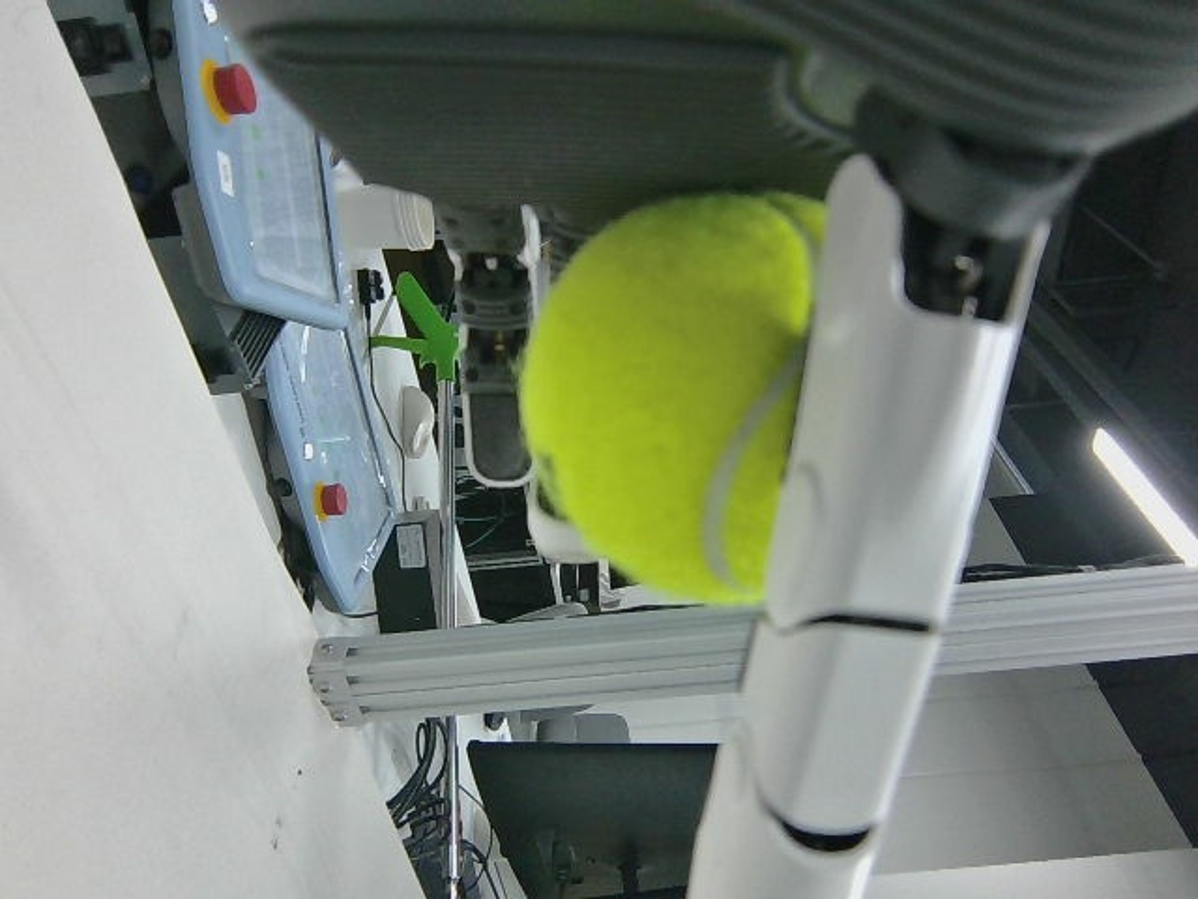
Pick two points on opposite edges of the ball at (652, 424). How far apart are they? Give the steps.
Actual span ≈ 4.8 cm
Endpoints: (630, 575), (686, 197)
Span in the image = √((686 − 630)² + (575 − 197)²) = 382 px
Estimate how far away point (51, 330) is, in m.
0.377
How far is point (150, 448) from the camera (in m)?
0.444
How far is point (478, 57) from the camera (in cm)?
7.7
